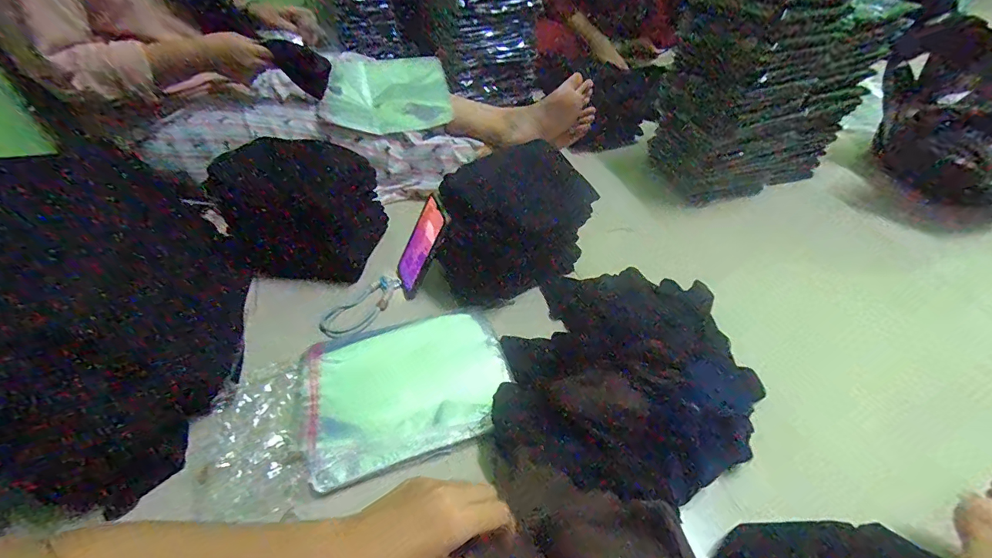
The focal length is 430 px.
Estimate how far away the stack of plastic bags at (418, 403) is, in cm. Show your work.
Opposite edges: (304, 435), (507, 366)
Real span ~ 29.4 cm
Span in pixels = sqrt((507 - 304)**2 + (435 - 366)**2) = 214 px
Distance = focal length * real span / span in pixels = 430 * 29.4 / 214 = 59.1 cm
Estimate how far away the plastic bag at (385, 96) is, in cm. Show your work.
Opposite edges: (317, 105), (451, 103)
Real span ~ 27.5 cm
Span in pixels = sqrt((451 - 317)**2 + (105 - 103)**2) = 134 px
Distance = focal length * real span / span in pixels = 430 * 27.5 / 134 = 88.2 cm
